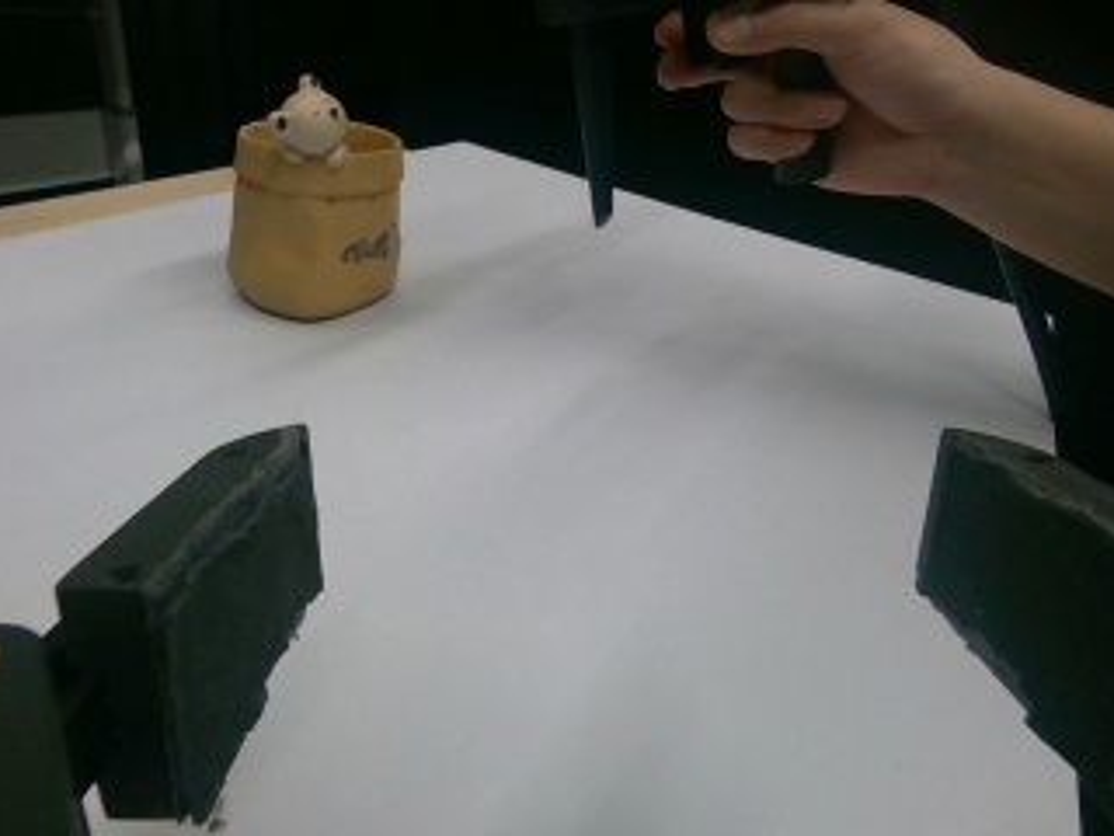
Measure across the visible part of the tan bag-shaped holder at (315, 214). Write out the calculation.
Actual size ≈ 7.6 cm
Edge pixels: (233, 217), (400, 224)
Apparent size = √((400 − 233)² + (224 − 217)²) = 167 px
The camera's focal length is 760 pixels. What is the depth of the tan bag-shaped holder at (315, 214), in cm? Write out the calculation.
Depth = focal length × actual size ÷ apparent size = 760 × 7.6 ÷ 167 = 34.6 cm
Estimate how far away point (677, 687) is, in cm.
21.6
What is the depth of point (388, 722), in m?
0.19
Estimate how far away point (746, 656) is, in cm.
22.9
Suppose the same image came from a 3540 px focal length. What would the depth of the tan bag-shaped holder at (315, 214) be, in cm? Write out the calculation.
Depth = focal length × actual size ÷ apparent size = 3540 × 7.6 ÷ 167 = 161.1 cm
